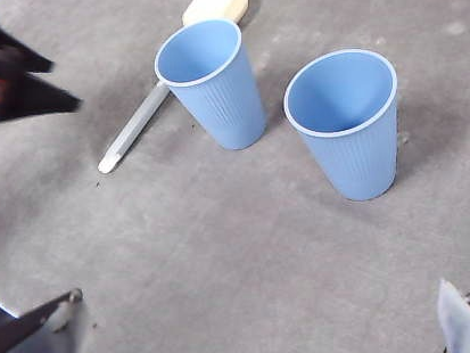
Prompt: What vertical offset, in the gripper frame, lies between the ribbed blue cup seen at [204, 64] and the gripper's approach axis?
Response: Up: 21 millimeters.

Prompt: How far to go forward till I'm level with the ribbed blue cup seen at [204, 64]?
Response: 390 millimeters.

Prompt: How much left-right adjustment before the fingers are lined up with the ribbed blue cup seen at [204, 64]?
Response: Left: 61 millimeters.

